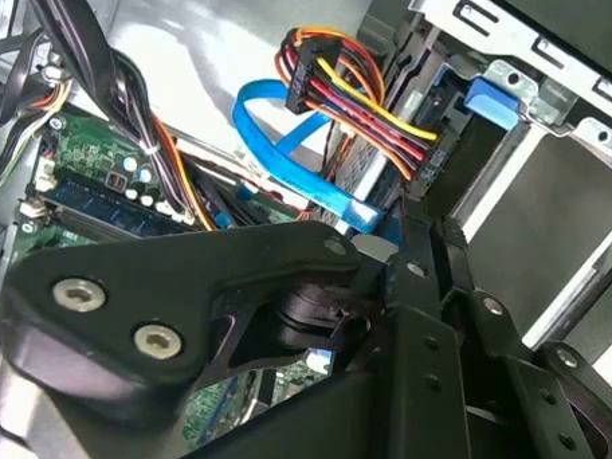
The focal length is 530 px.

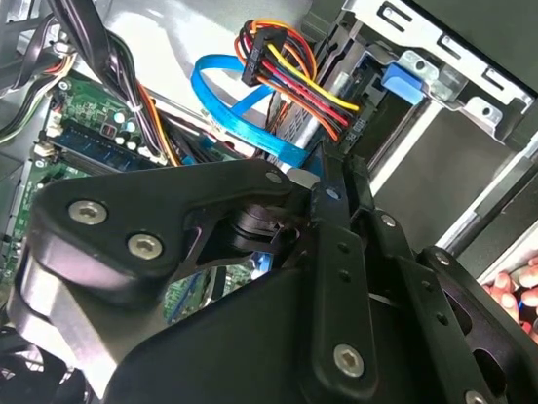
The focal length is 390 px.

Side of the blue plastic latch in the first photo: right.
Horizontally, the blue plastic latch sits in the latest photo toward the right.
